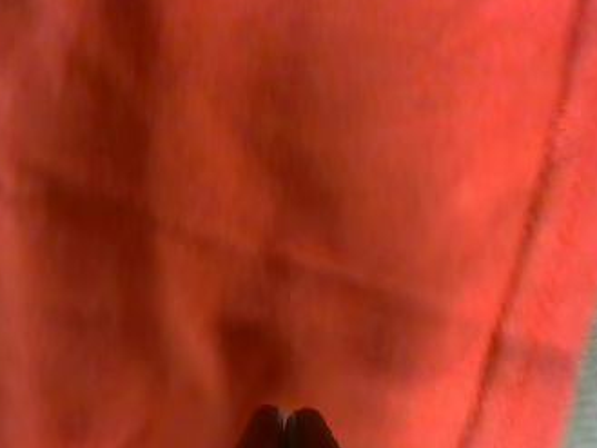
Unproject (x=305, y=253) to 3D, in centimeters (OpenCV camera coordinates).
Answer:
(0.1, 0.5, 11.1)

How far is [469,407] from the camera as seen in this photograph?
0.349 feet

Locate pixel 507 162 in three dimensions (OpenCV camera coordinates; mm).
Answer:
(36, -11, 102)

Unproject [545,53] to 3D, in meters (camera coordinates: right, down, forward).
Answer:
(0.041, -0.028, 0.099)

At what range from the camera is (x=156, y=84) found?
114mm

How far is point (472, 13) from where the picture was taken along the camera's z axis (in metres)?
0.101

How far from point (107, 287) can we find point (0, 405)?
0.039 m

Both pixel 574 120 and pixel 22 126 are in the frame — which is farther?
pixel 22 126

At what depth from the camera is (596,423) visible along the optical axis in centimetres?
10.5

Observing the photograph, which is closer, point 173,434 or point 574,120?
point 574,120

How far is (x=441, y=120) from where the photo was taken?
0.104m

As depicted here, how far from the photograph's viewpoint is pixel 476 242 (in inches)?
4.08

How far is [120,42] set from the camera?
11.4 cm

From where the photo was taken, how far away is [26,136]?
4.77 inches

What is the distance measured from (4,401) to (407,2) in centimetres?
11.7

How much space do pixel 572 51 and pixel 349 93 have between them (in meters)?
0.037

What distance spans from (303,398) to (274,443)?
0.035 meters

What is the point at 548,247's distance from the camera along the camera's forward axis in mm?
102

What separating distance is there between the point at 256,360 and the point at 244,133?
1.72 inches
